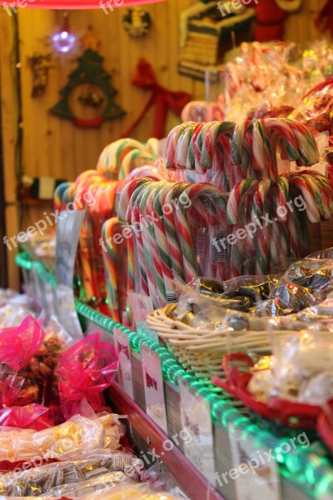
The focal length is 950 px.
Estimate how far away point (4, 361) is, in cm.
152.3
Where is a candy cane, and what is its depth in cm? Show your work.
Location: (152, 241)
Edges: (156, 182), (161, 306)
Apparent span = √((161 - 156)² + (306 - 182)²) = 124 px
Actual span ≈ 18.2 cm
Depth = focal length × actual span / apparent span = 950 × 18.2 / 124 = 139.4 cm
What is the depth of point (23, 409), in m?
1.463
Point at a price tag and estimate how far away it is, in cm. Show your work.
Location: (67, 270)
Edges: (66, 328), (67, 212)
Apparent span = √((67 - 66)² + (328 - 212)²) = 116 px
Actual span ≈ 23.3 cm
Depth = focal length × actual span / apparent span = 950 × 23.3 / 116 = 190.8 cm
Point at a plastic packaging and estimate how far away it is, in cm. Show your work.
Location: (86, 373)
Edges: (66, 417), (98, 333)
Apparent span = √((98 - 66)² + (417 - 333)²) = 90 px
Actual span ≈ 14.6 cm
Depth = focal length × actual span / apparent span = 950 × 14.6 / 90 = 154.1 cm
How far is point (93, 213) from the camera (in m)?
1.872
